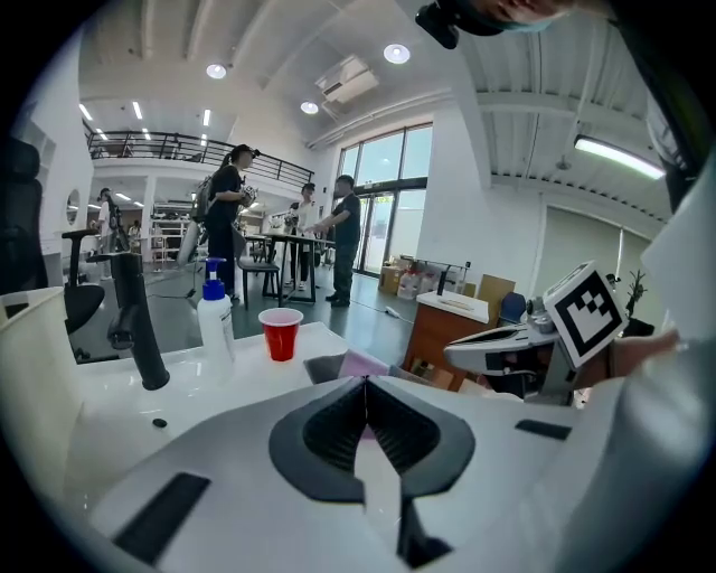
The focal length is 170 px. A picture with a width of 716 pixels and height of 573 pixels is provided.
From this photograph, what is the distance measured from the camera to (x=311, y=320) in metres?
1.520

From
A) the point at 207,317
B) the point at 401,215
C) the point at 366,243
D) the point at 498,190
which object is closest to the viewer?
the point at 207,317

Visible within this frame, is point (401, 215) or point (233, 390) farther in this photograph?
point (401, 215)

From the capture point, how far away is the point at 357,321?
1.686m

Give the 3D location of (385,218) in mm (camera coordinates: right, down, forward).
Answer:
(683, -1936, 4310)

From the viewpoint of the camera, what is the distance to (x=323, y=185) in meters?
5.211

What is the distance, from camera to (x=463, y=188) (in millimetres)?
2739

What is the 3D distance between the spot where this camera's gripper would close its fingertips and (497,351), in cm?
13.1

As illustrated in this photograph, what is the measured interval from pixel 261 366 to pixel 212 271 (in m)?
0.166

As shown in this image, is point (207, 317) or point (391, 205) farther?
point (391, 205)

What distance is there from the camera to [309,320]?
1499 mm

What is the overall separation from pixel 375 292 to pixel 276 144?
19.524 feet

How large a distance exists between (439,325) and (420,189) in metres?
3.898

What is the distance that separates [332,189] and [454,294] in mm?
5474

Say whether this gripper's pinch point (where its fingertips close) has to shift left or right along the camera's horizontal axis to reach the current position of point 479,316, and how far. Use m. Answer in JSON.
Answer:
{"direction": "right", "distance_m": 0.602}

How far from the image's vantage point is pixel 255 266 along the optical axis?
1.443 meters

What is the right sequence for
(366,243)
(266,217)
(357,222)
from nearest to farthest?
(357,222), (366,243), (266,217)

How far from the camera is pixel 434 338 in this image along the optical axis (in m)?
0.929

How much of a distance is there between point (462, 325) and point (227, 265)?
194.9cm

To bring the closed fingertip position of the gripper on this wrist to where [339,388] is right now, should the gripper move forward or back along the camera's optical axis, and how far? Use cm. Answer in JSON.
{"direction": "back", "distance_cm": 2.3}

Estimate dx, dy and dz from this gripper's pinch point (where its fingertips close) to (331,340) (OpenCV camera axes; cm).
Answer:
(-7.0, 5.7, 25.0)

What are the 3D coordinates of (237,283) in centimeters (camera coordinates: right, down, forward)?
(-175.9, -10.2, 212.6)

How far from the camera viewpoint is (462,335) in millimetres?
822

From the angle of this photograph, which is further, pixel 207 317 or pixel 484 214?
pixel 484 214

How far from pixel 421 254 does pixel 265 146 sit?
593.7 cm

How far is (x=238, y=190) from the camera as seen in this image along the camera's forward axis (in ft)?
3.937

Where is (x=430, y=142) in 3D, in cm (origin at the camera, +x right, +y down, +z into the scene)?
(171.8, -363.4, 317.7)
